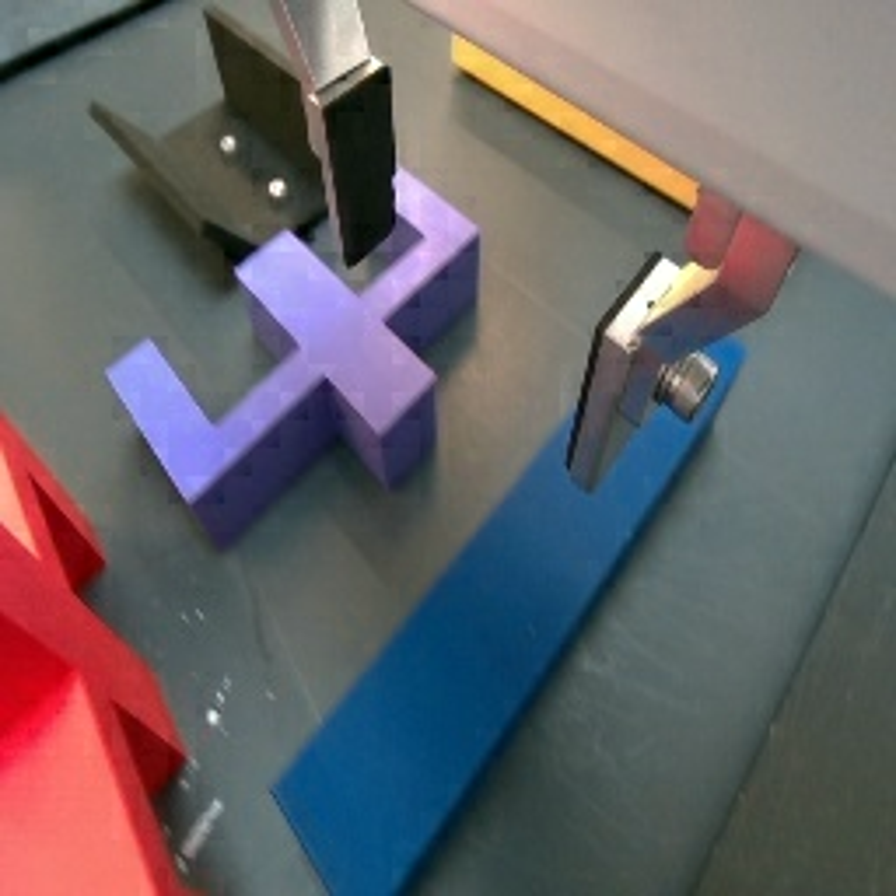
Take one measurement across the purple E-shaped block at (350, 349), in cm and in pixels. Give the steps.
Real span ≈ 15.2 cm
Opposite edges: (167, 467), (477, 269)
Span in the image = √((477 - 167)² + (467 - 269)²) = 368 px
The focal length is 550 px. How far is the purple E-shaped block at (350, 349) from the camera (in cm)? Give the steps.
Distance = focal length × real span / span in the image = 550 × 15.2 / 368 = 22.7 cm
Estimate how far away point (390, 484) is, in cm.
22.8
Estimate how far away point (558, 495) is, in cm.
18.3
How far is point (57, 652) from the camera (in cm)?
12.4
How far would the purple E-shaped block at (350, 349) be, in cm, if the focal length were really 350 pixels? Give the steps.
Distance = focal length × real span / span in the image = 350 × 15.2 / 368 = 14.5 cm
